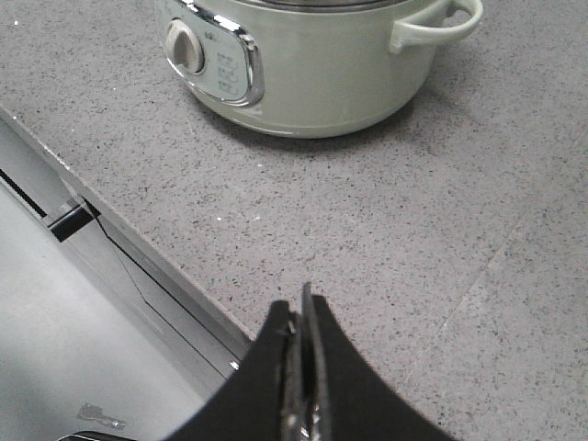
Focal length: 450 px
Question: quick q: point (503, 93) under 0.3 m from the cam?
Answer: no

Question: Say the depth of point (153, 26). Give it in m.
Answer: ~0.494 m

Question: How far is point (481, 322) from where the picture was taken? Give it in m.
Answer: ~0.318 m

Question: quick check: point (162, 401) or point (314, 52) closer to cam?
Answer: point (314, 52)

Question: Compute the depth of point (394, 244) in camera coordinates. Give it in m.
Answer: ~0.351 m

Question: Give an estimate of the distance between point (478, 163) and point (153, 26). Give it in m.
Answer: ~0.363 m

